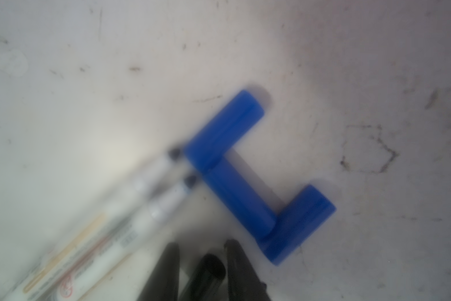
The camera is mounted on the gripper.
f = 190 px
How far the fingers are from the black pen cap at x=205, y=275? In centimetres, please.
Approx. 1.0 cm.
